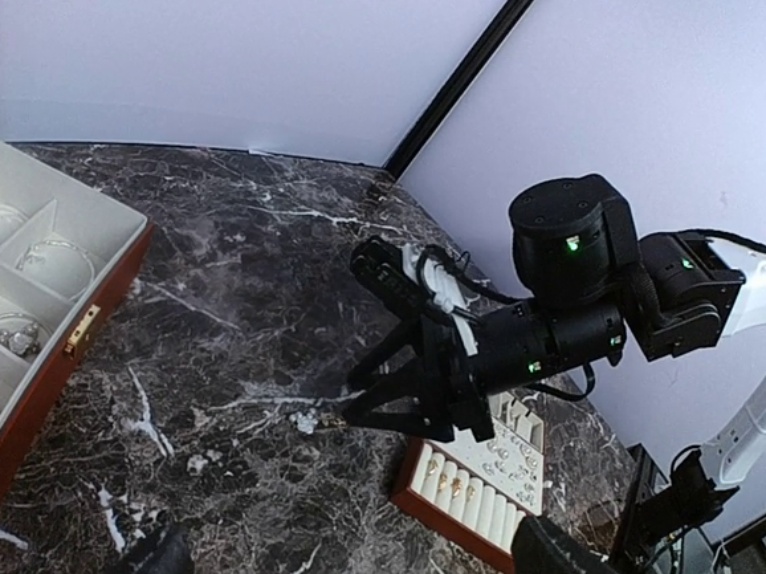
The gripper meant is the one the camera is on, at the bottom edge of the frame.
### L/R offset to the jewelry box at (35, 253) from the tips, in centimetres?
Left by 24.4 cm

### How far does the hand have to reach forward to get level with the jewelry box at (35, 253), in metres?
0.224 m

